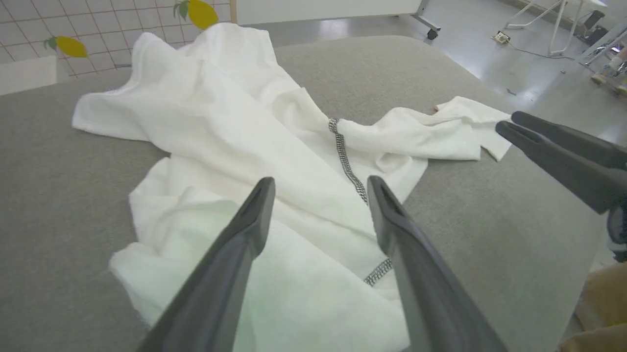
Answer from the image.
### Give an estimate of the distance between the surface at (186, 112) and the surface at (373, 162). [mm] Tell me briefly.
The distance of the surface at (186, 112) from the surface at (373, 162) is about 167 mm.

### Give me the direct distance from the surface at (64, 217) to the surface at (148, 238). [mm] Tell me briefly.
The real-world distance between the surface at (64, 217) and the surface at (148, 238) is approximately 65 mm.

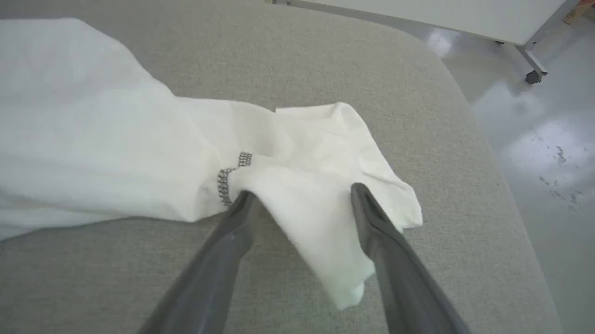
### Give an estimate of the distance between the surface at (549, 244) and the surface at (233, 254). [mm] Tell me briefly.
The distance of the surface at (549, 244) from the surface at (233, 254) is about 893 mm.

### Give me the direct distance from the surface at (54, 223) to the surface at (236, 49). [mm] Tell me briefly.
The real-world distance between the surface at (54, 223) and the surface at (236, 49) is approximately 194 mm.

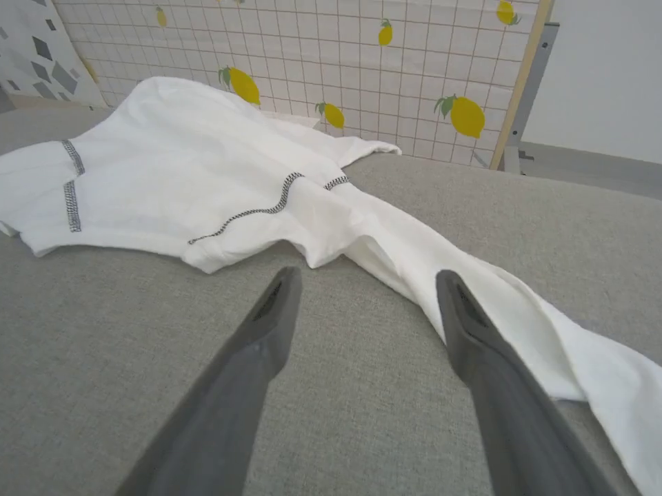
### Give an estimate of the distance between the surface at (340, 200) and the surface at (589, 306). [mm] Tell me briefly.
The distance of the surface at (340, 200) from the surface at (589, 306) is about 188 mm.

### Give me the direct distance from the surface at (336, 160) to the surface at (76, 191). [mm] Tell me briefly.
The real-world distance between the surface at (336, 160) and the surface at (76, 191) is approximately 243 mm.

